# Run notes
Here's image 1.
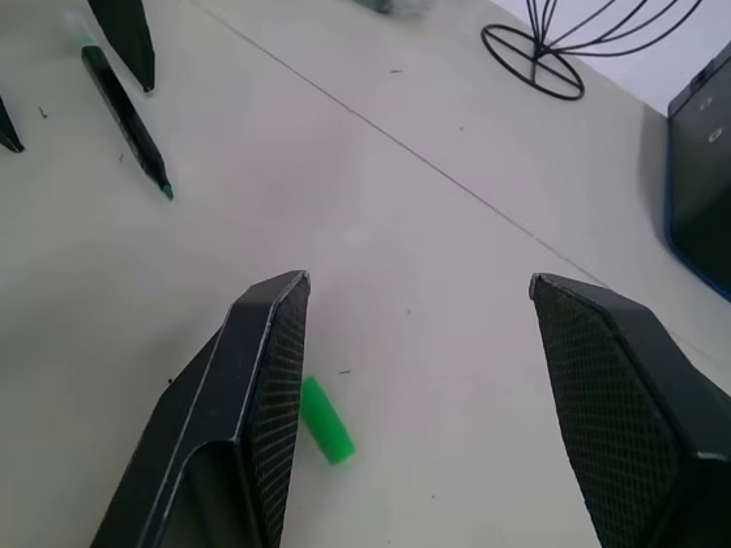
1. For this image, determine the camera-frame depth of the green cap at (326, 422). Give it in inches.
7.4 inches
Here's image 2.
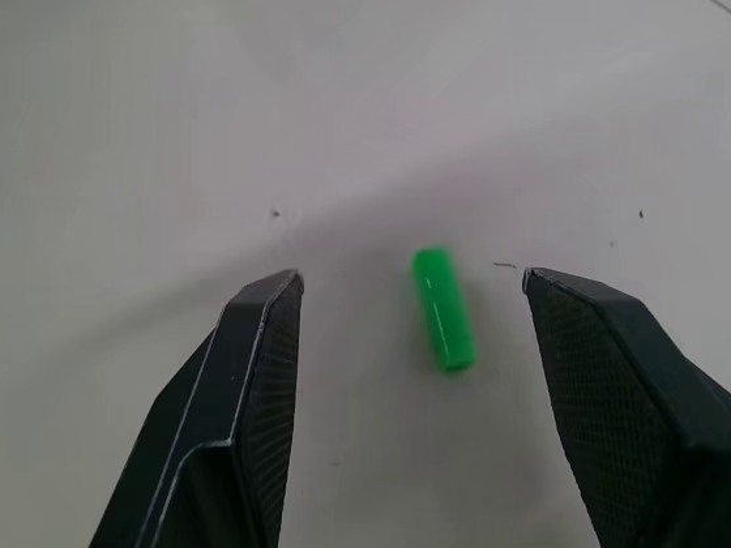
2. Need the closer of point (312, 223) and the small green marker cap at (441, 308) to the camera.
the small green marker cap at (441, 308)
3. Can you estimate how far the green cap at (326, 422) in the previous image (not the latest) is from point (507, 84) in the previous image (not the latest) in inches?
16.0 inches
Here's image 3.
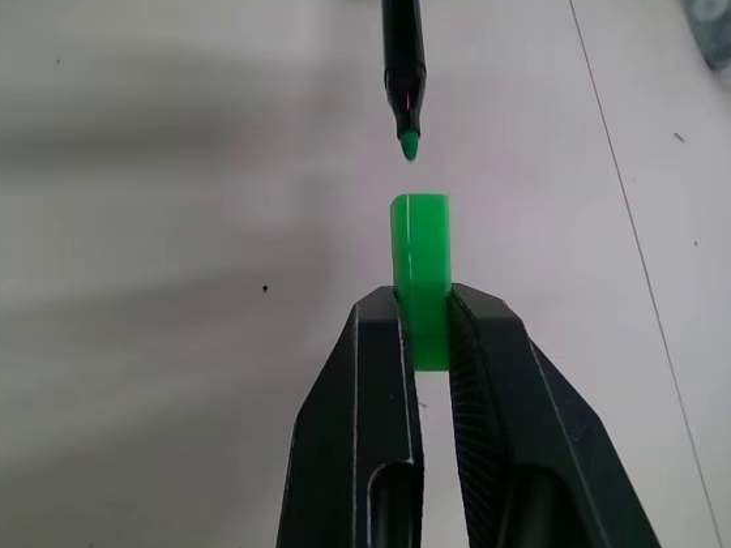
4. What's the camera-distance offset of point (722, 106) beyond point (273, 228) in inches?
9.4 inches
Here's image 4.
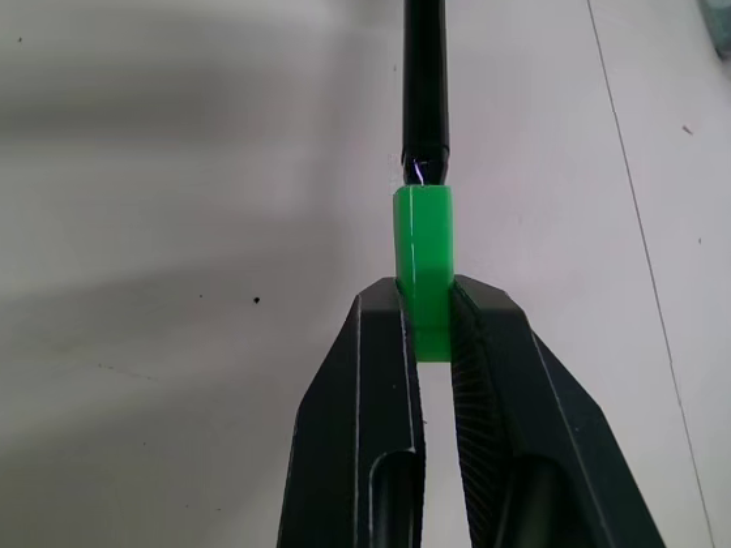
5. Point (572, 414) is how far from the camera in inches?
2.6 inches
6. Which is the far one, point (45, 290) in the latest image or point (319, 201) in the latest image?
point (319, 201) in the latest image
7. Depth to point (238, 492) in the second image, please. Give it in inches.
2.4 inches
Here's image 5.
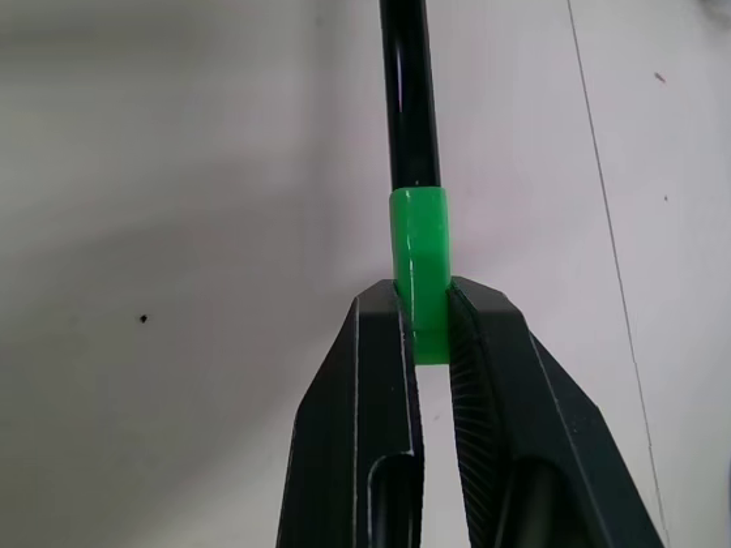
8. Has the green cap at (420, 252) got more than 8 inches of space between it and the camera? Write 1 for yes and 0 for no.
0
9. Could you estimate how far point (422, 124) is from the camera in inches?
4.1 inches
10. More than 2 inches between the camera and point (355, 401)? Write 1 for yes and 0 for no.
1
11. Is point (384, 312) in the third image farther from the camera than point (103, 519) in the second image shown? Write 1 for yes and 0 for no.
1
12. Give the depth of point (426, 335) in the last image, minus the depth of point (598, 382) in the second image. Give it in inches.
0.8 inches
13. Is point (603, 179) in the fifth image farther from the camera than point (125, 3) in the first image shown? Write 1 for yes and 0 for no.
1
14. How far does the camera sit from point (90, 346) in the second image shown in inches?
5.0 inches
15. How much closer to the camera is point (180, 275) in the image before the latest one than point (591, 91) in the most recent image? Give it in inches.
4.9 inches
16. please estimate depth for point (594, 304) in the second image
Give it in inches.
3.0 inches
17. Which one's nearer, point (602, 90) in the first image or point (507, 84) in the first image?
point (507, 84) in the first image
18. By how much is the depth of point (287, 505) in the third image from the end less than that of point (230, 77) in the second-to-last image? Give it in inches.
3.7 inches
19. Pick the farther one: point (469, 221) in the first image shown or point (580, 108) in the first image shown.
point (580, 108) in the first image shown
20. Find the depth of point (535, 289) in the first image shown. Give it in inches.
4.1 inches
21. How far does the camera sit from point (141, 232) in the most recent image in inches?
4.7 inches
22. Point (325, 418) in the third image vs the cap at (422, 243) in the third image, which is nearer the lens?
point (325, 418) in the third image
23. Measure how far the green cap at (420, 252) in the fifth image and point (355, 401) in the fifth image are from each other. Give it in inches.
1.5 inches
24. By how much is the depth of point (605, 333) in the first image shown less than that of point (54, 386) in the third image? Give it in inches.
1.8 inches
